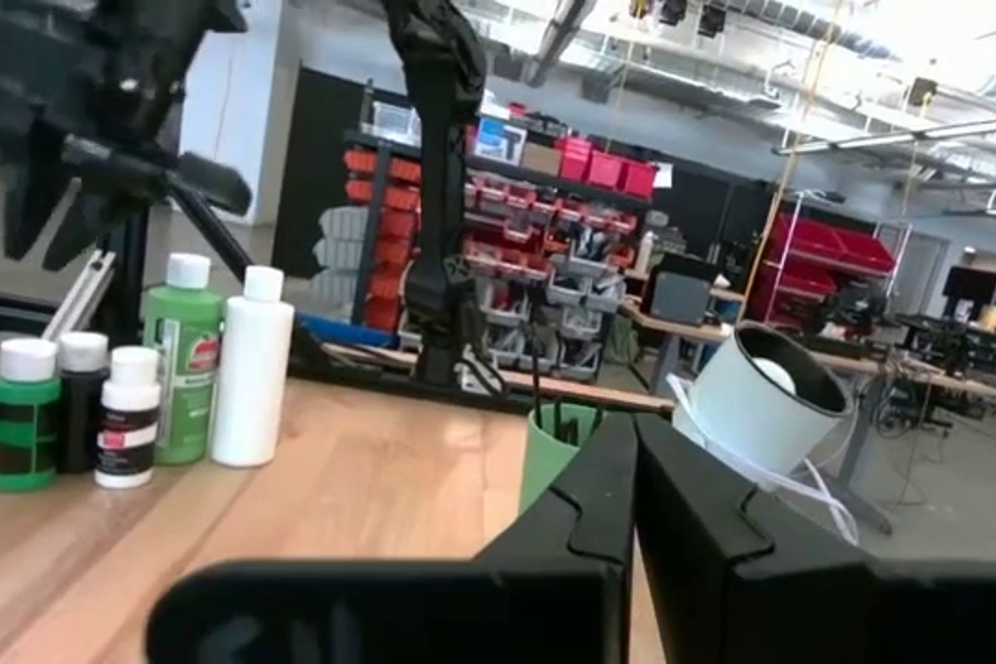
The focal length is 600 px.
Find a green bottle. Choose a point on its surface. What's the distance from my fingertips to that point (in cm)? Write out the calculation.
Where the fingertips would meet: pixel (628, 438), depth ≈ 10.9 cm
Green bottle: pixel (185, 307), depth ≈ 44.4 cm
Forward = object depth − fingertip depth = 44.4 − 10.9 = 33.5 cm
Right of the fingertips ≈ -29.7 cm
Down from the fingertips ≈ -4.0 cm
Distance = √(forward² + right² + down²) = √(33.5² + (-29.7)² + (-4.0)²) = 44.9 cm
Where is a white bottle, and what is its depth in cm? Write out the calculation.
Location: (259, 316)
Opposite edges: (240, 465), (265, 268)
Apparent size = √((265 − 240)² + (465 − 268)²) = 199 px
Physical size ≈ 16.3 cm
Distance = focal length × physical size / apparent size = 600 × 16.3 / 199 = 49.1 cm
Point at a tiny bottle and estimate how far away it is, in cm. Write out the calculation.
Location: (24, 395)
Opposite edges: (21, 490), (28, 339)
Apparent size = √((28 − 21)² + (490 − 339)²) = 151 px
Physical size ≈ 10.2 cm
Distance = focal length × physical size / apparent size = 600 × 10.2 / 151 = 40.5 cm
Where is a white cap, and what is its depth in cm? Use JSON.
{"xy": [24, 353], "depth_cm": 38.3}
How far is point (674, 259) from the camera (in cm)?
228.9
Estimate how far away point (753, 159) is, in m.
4.893
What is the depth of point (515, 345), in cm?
235.2
